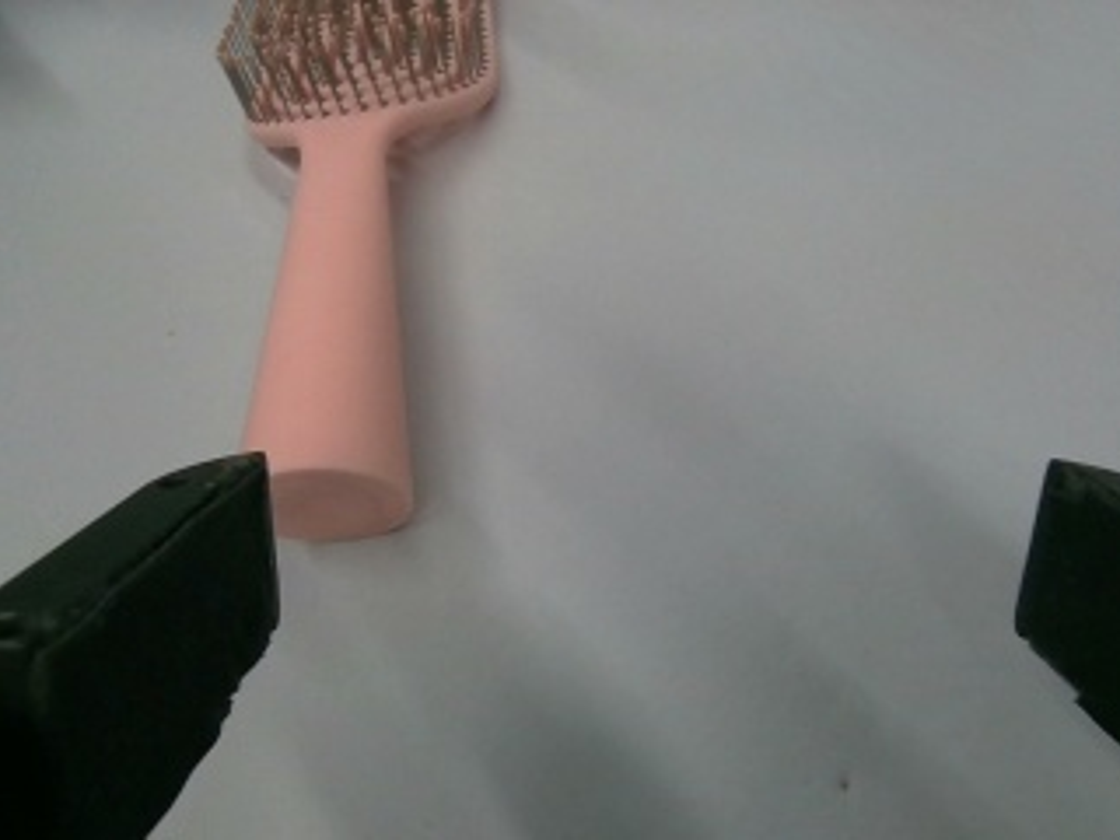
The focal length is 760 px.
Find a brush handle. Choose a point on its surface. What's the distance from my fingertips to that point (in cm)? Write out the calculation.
Where the fingertips would meet: at (629, 464), depth ≈ 11.2 cm
Brush handle: at (327, 428), depth ≈ 12.4 cm
Forward = object depth − fingertip depth = 12.4 − 11.2 = 1.2 cm
Right of the fingertips ≈ -4.8 cm
Down from the fingertips ≈ -0.5 cm
Distance = √(forward² + right² + down²) = √(1.2² + (-4.8)² + (-0.5)²) = 5.0 cm
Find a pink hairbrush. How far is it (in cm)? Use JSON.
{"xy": [355, 71], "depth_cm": 20.3}
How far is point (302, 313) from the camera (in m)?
0.140
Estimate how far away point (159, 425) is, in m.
0.164
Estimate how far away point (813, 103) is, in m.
0.201
